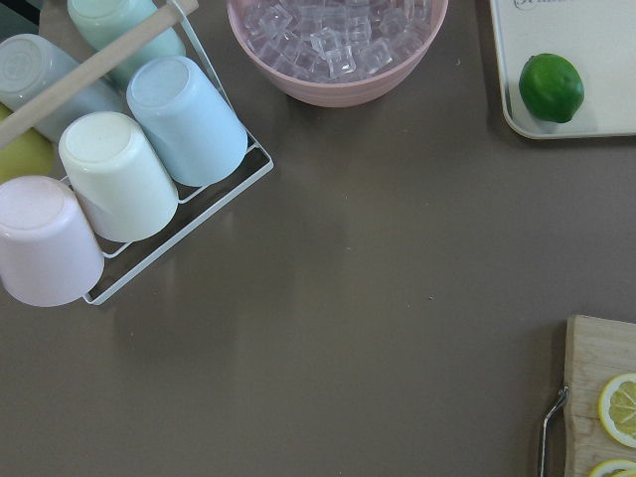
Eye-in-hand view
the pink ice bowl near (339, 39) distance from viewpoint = 0.435 m
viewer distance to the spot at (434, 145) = 0.473 m
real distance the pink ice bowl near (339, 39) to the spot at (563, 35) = 0.251 m
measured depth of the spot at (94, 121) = 0.328 m
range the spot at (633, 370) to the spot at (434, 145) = 0.269 m
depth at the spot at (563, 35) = 0.492 m
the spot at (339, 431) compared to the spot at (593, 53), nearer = The spot at (339, 431)
